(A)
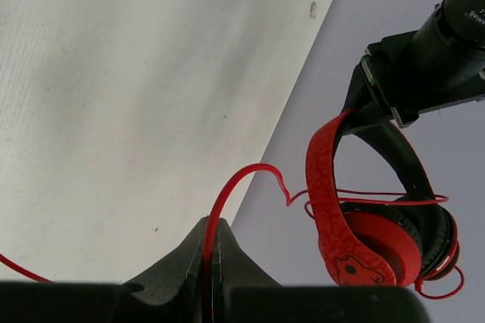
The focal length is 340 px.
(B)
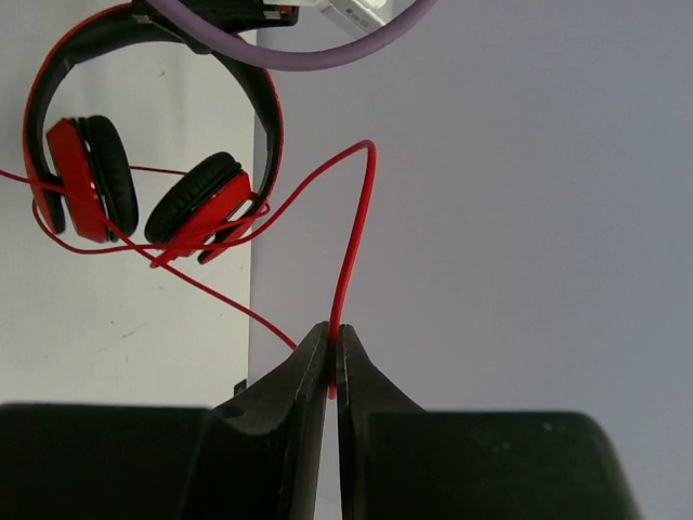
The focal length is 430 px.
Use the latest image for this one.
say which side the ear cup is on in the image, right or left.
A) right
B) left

B)

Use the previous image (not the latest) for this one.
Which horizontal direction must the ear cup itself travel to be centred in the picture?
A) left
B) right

A)

